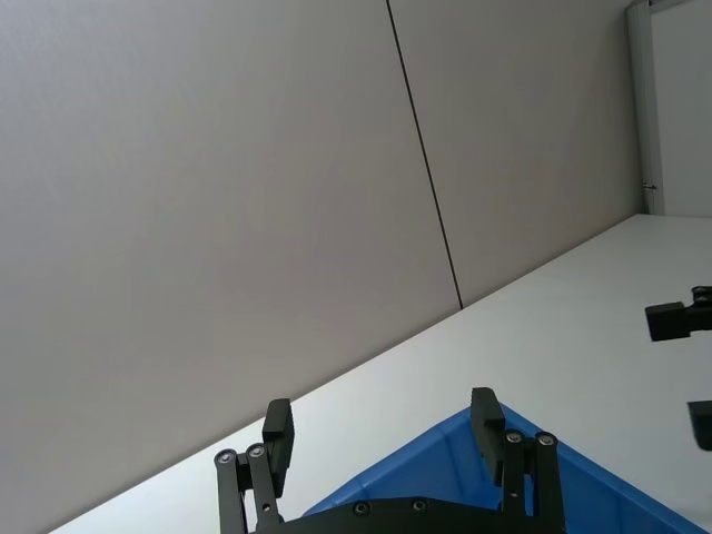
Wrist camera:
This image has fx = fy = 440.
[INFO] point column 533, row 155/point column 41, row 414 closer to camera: point column 41, row 414
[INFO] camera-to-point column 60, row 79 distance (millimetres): 409
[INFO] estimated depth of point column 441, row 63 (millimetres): 586
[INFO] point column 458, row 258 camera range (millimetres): 654
